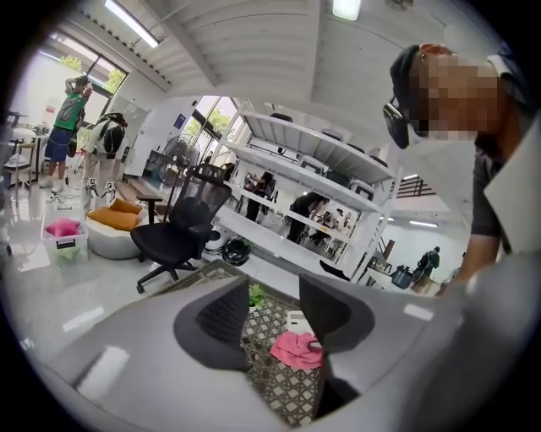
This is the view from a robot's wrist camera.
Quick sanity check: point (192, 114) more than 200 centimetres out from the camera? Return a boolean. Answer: True
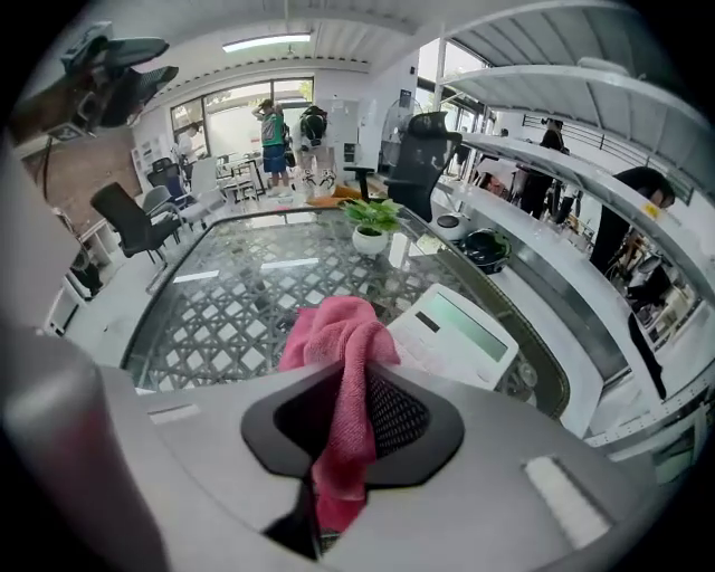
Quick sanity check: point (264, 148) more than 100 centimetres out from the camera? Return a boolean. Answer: True
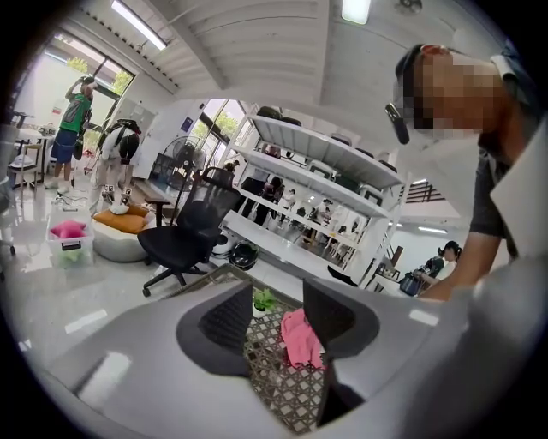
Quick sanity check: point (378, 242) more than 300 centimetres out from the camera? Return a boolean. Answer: False
